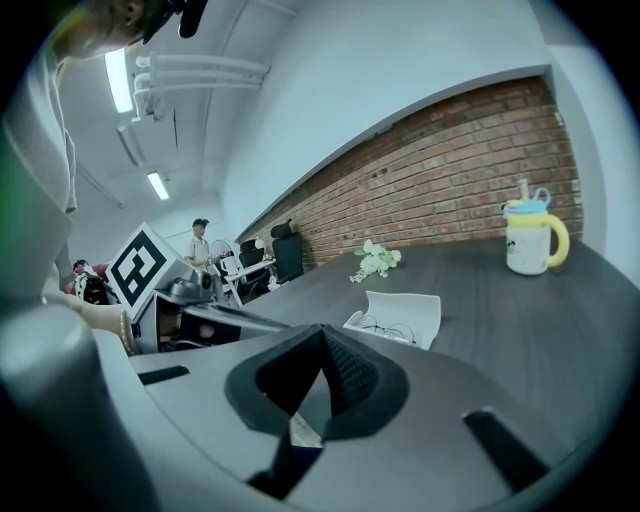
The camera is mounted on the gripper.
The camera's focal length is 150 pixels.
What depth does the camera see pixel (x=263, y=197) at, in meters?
1.712
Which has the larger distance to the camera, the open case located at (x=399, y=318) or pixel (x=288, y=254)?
pixel (x=288, y=254)
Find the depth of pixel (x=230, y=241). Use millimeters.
3888
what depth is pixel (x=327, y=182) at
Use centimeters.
112.5
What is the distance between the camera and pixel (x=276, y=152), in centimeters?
125.6
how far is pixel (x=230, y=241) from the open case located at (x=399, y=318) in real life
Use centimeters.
456.6
